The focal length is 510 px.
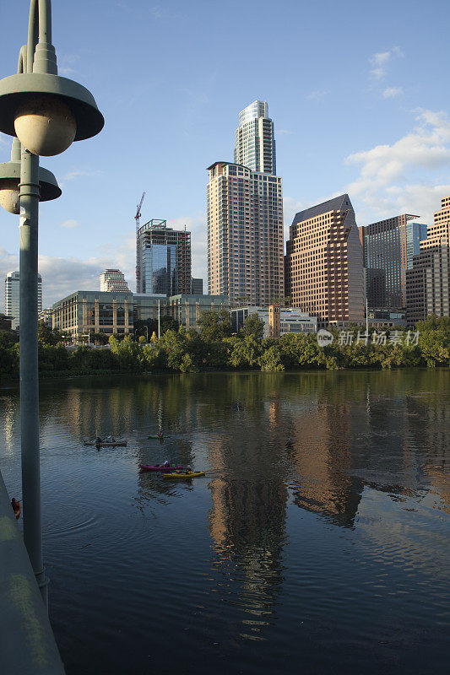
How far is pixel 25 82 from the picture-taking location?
25.0 ft

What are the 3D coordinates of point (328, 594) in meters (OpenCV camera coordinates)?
(3.50, 8.74, 17.25)

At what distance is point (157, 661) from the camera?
13.8m

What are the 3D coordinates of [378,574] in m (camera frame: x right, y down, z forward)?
(5.67, 8.73, 18.70)

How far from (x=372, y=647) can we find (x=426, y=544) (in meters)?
7.95

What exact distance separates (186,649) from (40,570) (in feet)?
27.4

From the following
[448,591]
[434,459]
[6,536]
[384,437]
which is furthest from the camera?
[384,437]

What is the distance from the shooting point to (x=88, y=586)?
17.7 metres

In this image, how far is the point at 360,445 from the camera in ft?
138

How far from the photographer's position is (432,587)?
1767cm

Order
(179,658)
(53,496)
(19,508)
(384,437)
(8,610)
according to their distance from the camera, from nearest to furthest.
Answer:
1. (8,610)
2. (179,658)
3. (19,508)
4. (53,496)
5. (384,437)

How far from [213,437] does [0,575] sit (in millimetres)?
41547

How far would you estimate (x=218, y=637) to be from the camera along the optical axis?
14.8m

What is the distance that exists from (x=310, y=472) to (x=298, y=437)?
12671 mm

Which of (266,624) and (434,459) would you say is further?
(434,459)

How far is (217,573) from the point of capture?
18.6m

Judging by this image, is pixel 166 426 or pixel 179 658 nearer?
pixel 179 658

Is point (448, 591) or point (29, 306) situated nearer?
point (29, 306)

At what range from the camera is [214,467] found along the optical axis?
3484 centimetres

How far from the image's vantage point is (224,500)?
89.1 ft

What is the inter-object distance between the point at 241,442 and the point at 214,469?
32.4ft

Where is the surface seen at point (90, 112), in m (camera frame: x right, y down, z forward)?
(-2.19, -3.67, 8.28)

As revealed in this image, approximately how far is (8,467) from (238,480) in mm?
16549
